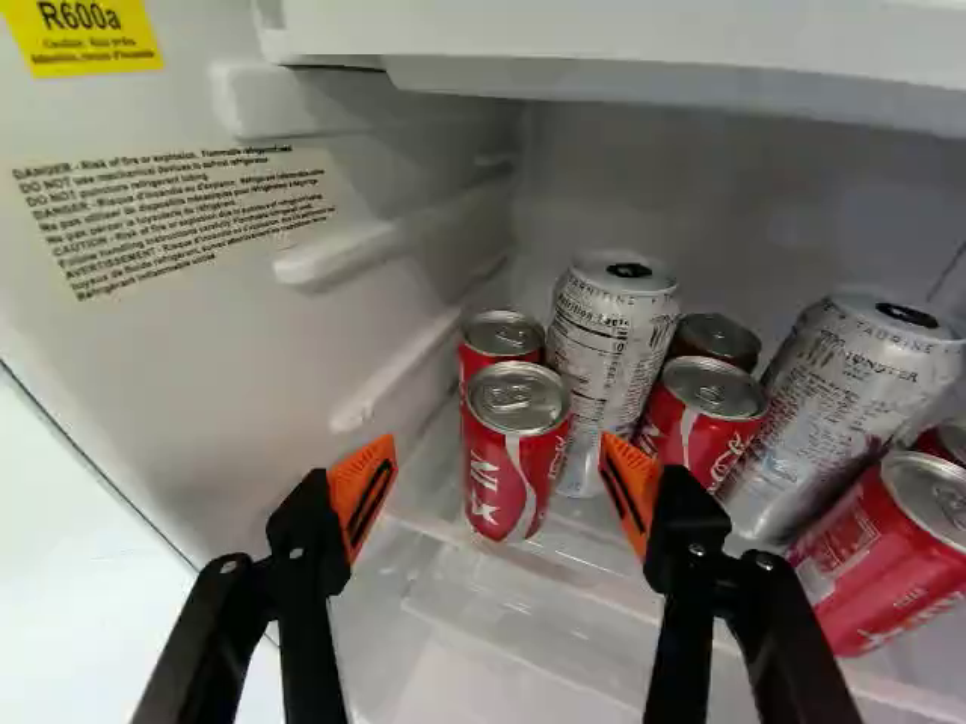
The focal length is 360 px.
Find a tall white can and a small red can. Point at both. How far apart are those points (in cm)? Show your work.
Tall white can: at (612, 340), depth: about 17.6 cm
Small red can: at (512, 475), depth: about 17.9 cm
Difference across the image: about 8.3 cm
Depth difference = 17.9 - 17.6 = 0.3 cm
Straight-line distance = sqrt(difference across the image^2 + depth difference^2) = sqrt(8.3^2 + 0.3^2) = 8.3 cm
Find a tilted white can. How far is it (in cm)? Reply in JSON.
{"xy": [849, 398], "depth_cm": 16.1}
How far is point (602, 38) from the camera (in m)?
0.082
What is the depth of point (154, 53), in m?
0.086
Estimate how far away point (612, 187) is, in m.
0.326
